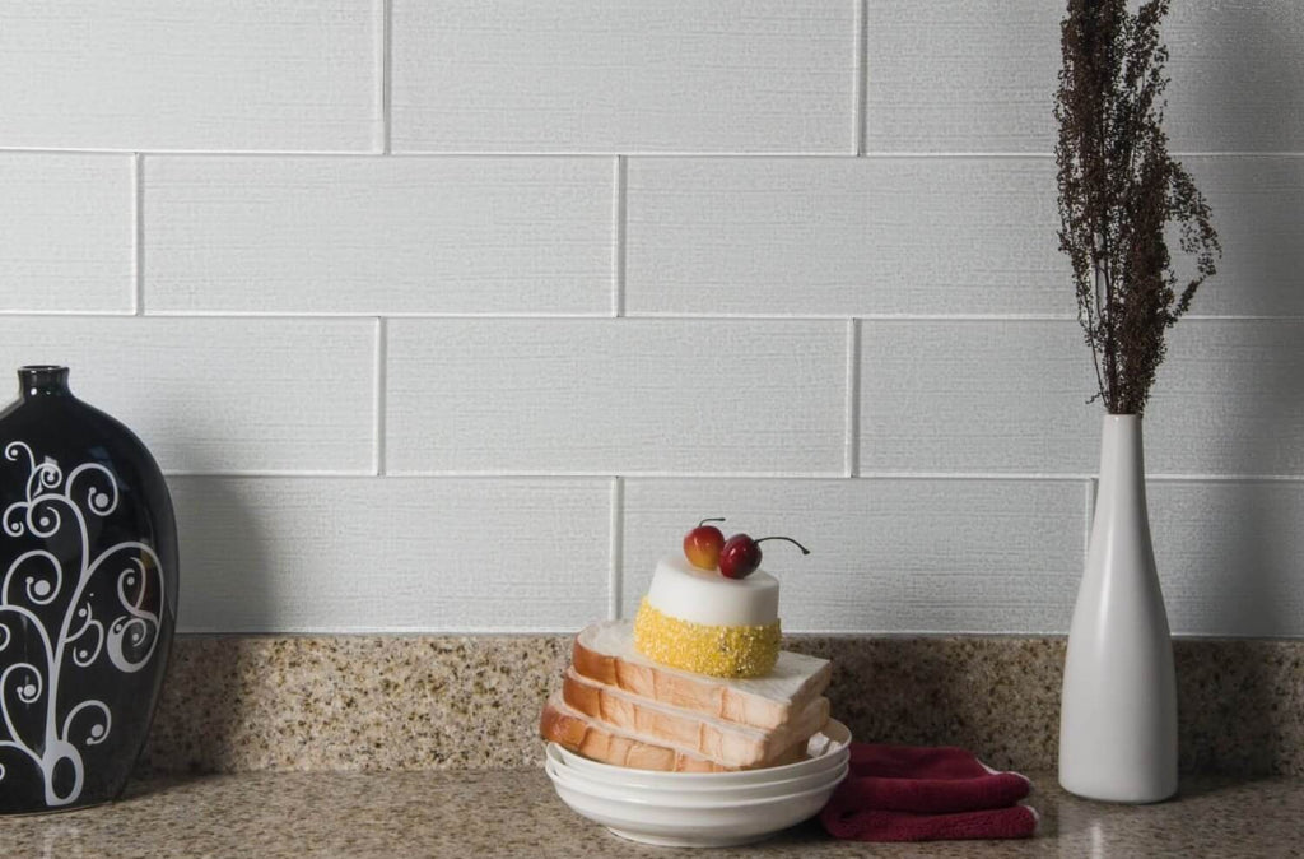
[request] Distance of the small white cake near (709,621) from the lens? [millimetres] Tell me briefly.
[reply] About 1125 mm.
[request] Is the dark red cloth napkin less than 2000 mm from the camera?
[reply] Yep.
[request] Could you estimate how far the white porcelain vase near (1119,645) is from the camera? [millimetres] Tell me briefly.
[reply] Roughly 1179 mm.
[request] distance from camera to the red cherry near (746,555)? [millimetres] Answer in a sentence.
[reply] It's roughly 1134 mm from the lens.
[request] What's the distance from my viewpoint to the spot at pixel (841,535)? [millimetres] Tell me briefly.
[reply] 1280 mm.
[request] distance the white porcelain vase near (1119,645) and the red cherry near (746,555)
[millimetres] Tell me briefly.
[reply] About 238 mm, straight-line.
